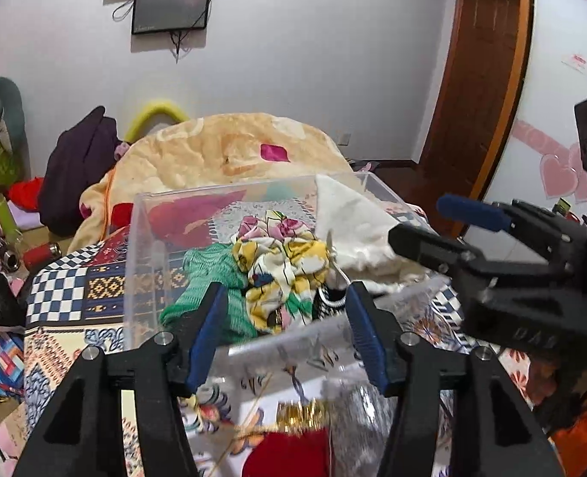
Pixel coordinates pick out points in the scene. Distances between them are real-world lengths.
- Work out how far pixel (261, 126) is from pixel (466, 47).
- Roughly 2003 millimetres
- Distance of pixel (320, 337) from the lens?
- Roughly 156 millimetres
- What's the spatial distance between pixel (320, 337) and pixel (396, 180)?
- Roughly 2123 millimetres
- Compute the depth of pixel (228, 34) in camera coordinates.
- Roughly 1072 millimetres
- Not the pixel distance, the real one: how far is pixel (322, 206) from pixel (228, 34)?
- Roughly 1419 millimetres
- Which is at less depth: pixel (261, 126) or pixel (396, 180)?
- Pixel (261, 126)
